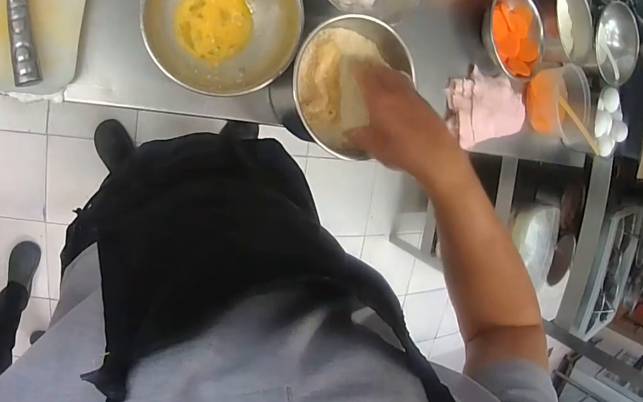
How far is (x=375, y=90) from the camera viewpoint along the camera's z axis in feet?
1.32

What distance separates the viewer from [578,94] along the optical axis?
0.72 metres

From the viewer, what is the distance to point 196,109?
1.494ft

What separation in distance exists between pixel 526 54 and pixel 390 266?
127.5 centimetres

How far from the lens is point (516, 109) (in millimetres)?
662

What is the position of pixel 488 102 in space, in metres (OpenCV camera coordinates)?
(0.286, -0.151, 0.624)

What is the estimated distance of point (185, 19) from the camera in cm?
40.9

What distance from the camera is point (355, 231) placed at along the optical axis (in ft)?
5.48

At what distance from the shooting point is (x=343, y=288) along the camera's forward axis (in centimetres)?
31.9

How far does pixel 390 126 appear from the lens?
385 millimetres

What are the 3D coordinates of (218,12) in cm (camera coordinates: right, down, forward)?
(-11.5, -21.7, 42.2)

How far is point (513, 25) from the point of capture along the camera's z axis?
604 millimetres

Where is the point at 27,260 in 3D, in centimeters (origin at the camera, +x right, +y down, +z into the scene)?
(-98.0, 24.7, 111.4)
